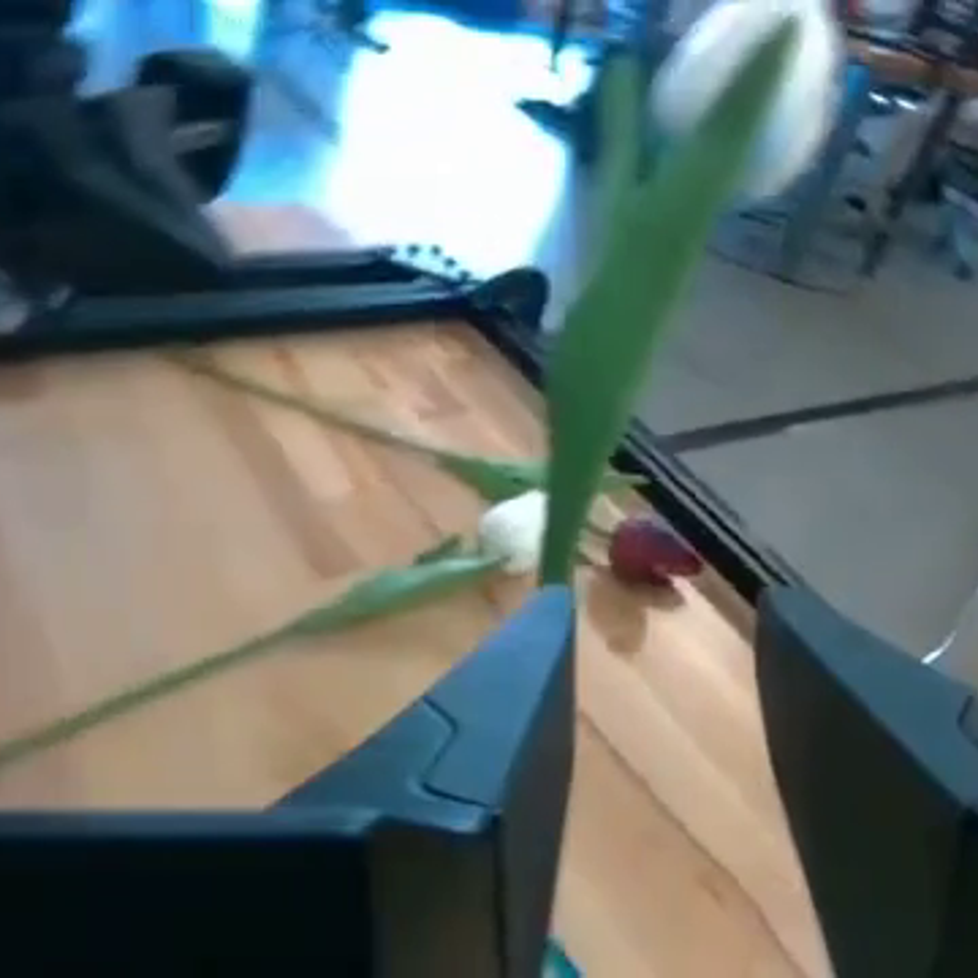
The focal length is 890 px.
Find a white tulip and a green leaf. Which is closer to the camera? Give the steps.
White tulip: at (509, 531), depth ~ 43.8 cm
Green leaf: at (604, 343), depth ~ 15.9 cm
Depths: 15.9 < 43.8
Closer to the camera: green leaf
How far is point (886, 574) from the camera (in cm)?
202.7
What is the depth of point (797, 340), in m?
2.878
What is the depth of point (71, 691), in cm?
33.1
